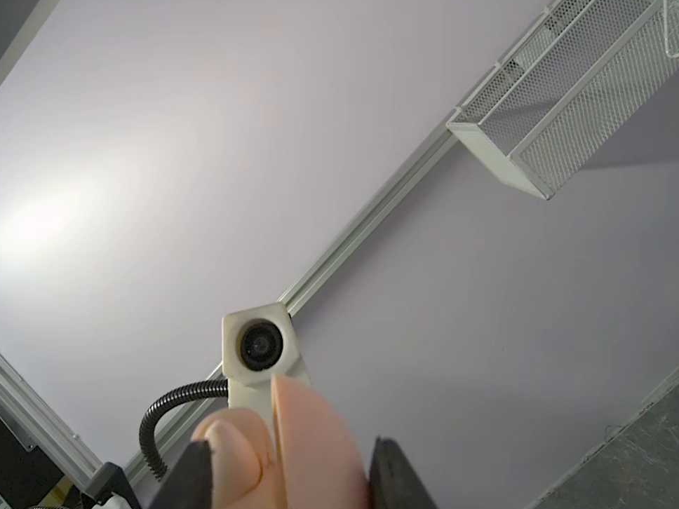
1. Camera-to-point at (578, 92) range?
About 461 mm.
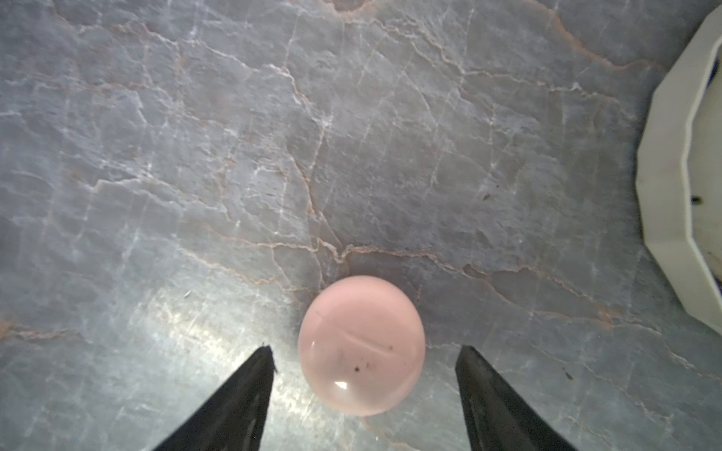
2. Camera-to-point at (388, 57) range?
About 107 mm.
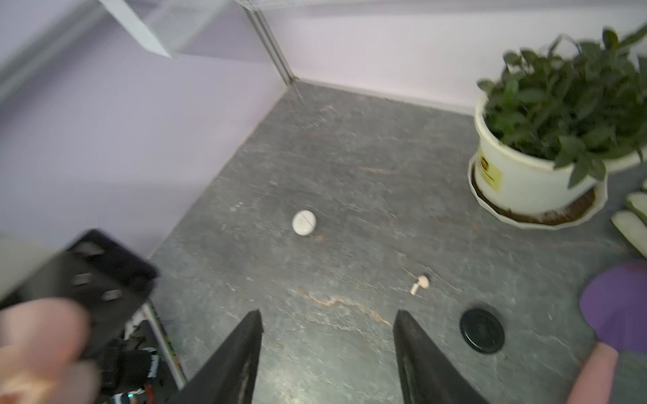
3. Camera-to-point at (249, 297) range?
About 454 mm.
